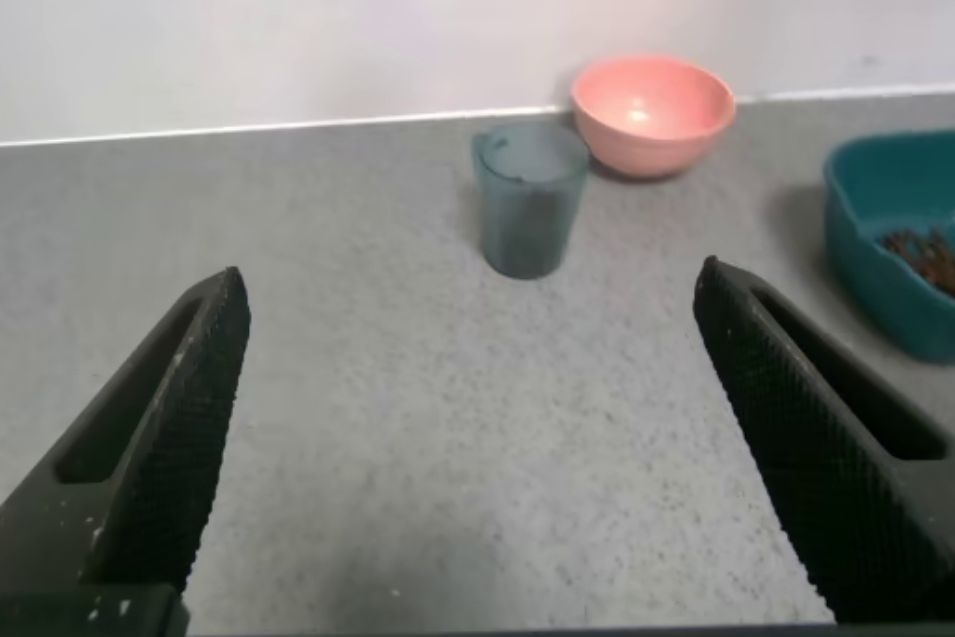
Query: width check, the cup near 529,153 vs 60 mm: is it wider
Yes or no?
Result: Yes
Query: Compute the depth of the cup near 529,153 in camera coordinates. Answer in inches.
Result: 19.5 in, roughly.
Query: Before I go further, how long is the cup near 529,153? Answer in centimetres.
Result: That's around 12.6 cm.
